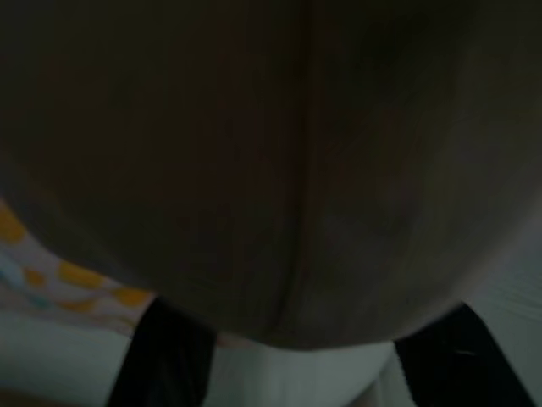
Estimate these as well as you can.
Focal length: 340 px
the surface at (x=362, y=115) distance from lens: 3.0 inches.
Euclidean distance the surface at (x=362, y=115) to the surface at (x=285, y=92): 0.7 inches.
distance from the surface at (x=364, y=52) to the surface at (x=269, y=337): 2.5 inches.
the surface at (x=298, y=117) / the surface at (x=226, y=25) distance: 1.1 inches.
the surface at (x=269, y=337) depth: 2.8 inches.
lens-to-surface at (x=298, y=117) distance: 3.0 inches.
